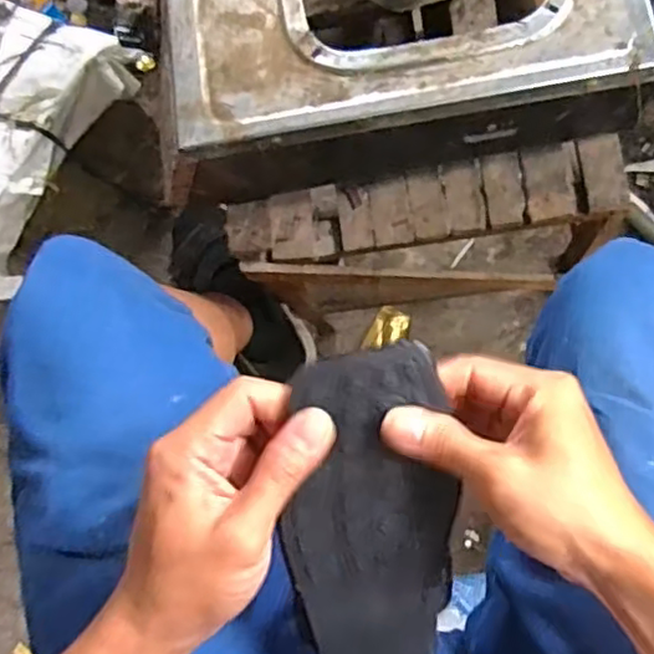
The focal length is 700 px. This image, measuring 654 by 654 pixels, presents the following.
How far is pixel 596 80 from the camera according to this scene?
1.458ft

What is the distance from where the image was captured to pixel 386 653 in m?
0.371

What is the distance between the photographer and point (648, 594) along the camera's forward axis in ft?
0.954

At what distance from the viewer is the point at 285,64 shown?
496 millimetres

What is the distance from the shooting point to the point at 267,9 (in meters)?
0.511

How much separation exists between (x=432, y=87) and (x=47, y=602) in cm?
38.8

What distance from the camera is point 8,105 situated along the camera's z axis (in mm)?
793

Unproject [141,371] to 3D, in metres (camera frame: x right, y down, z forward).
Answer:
(-0.103, 0.025, 0.448)

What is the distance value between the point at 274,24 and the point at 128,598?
0.378 metres

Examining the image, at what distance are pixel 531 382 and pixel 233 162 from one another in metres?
0.286

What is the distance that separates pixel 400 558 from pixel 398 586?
1.5cm

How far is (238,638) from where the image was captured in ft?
1.381

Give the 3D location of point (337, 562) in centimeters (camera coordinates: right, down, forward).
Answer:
(1.0, 11.8, 36.4)

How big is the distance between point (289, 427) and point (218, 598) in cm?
7.8

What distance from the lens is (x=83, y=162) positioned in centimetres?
85.8

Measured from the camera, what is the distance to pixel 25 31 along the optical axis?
803mm

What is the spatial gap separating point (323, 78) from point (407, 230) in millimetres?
146

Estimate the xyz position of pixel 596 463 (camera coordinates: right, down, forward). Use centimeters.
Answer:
(12.6, 6.3, 30.9)
